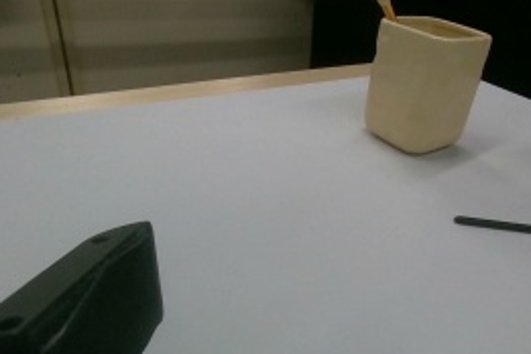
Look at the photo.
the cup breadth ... 9.9 centimeters
